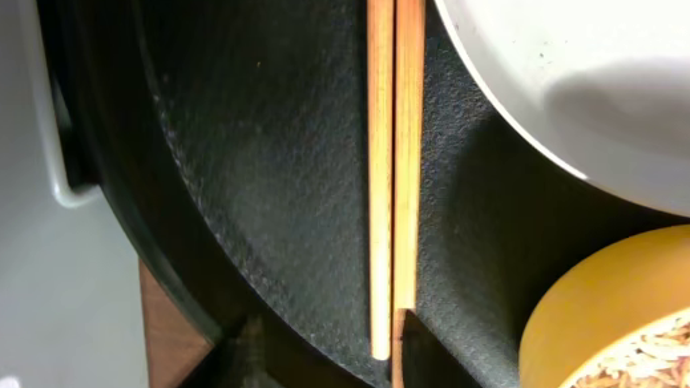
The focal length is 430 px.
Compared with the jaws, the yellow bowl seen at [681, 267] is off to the right.
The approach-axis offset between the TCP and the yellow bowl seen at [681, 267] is 1.6 centimetres.
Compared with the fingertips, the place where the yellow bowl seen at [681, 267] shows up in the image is higher.
